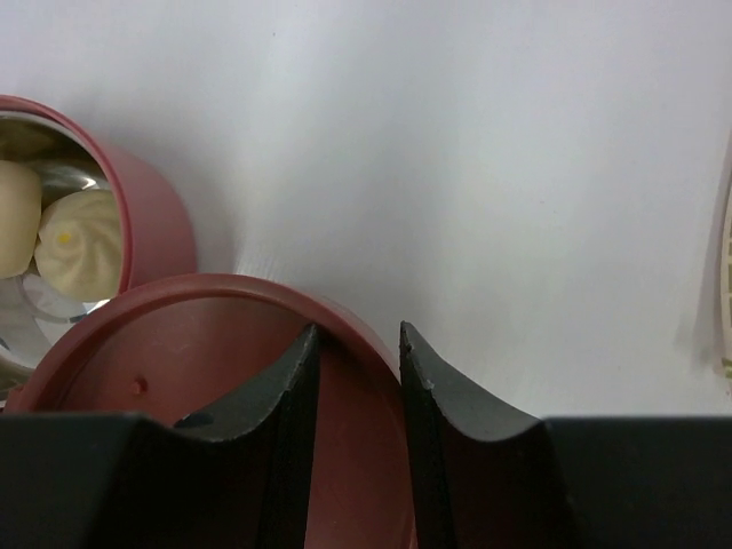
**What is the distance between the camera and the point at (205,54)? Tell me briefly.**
0.241 metres from the camera.

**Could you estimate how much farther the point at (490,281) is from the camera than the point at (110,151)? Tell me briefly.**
I'd say 0.038 metres.

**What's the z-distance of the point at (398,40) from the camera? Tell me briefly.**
The camera is 0.235 metres from the point at (398,40).

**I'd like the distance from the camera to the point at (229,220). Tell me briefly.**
Around 0.236 metres.

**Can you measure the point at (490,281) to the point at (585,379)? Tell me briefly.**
Just about 0.068 metres.

